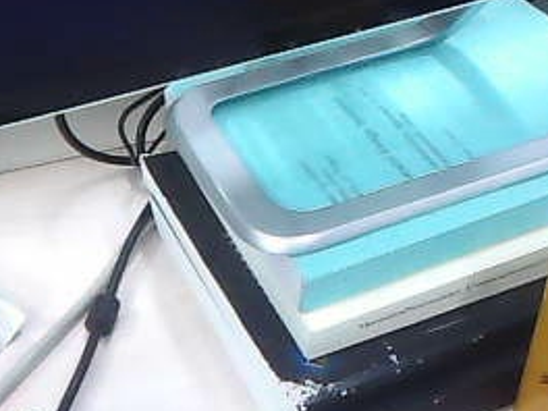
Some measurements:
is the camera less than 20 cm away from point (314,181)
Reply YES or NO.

NO.

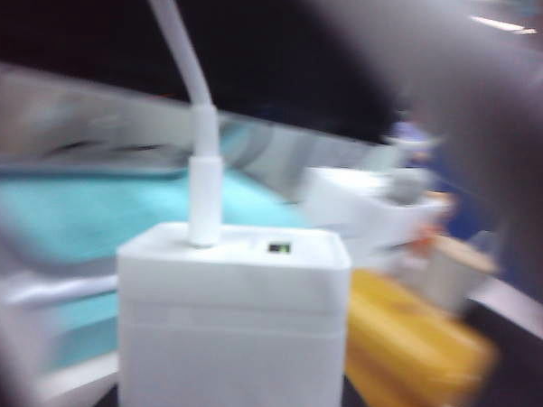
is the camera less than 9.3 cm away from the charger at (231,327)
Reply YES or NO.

YES.

